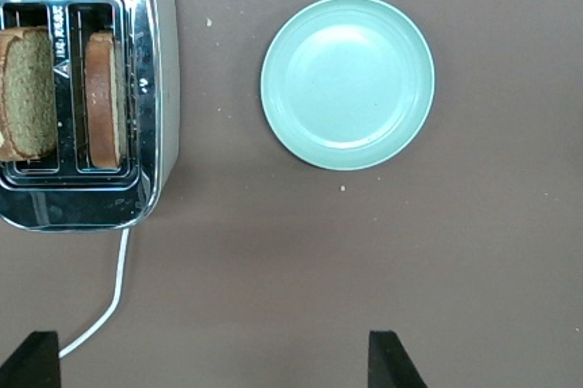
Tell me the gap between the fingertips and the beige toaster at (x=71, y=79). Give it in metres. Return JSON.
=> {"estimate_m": 0.314}
